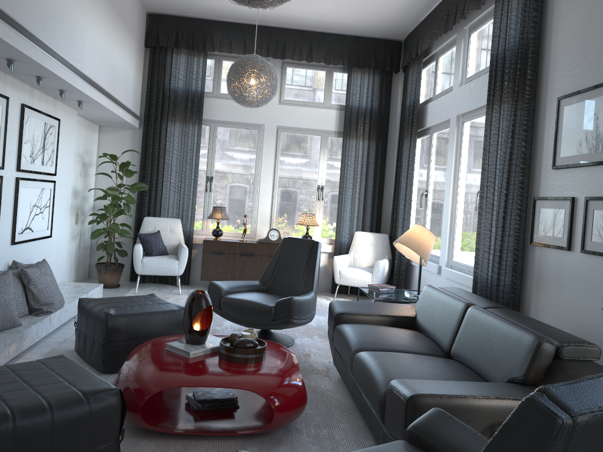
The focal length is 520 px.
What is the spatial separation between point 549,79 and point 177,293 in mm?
4279

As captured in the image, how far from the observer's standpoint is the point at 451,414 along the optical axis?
77.6 inches

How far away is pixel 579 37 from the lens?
3214 mm

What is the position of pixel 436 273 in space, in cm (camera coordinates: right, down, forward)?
(134, 68, 519)

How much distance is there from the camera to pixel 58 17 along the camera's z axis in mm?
3578

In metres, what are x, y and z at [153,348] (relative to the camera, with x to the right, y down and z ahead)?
(-0.78, 0.76, 2.76)

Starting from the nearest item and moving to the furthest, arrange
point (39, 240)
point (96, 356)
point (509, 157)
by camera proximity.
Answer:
point (96, 356) → point (509, 157) → point (39, 240)

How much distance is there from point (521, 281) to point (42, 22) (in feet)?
11.8

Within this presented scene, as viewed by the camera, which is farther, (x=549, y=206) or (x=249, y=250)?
(x=249, y=250)

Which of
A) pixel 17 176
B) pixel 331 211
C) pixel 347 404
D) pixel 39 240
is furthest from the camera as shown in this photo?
pixel 331 211

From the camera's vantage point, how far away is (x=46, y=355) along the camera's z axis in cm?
343

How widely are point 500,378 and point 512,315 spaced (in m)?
0.49

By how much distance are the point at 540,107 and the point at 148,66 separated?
4.61 m

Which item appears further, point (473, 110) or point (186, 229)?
point (186, 229)

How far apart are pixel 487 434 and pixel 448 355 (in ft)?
3.35

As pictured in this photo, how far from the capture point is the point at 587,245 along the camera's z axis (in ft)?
9.76

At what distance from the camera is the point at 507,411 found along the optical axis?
1.99 m

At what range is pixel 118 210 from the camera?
20.4ft

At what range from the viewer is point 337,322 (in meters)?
3.54

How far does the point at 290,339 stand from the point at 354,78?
12.2 feet

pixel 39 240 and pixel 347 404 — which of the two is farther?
pixel 39 240

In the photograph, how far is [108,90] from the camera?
16.2 feet

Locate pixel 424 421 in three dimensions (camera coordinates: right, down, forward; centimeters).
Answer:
(42, 73, 176)
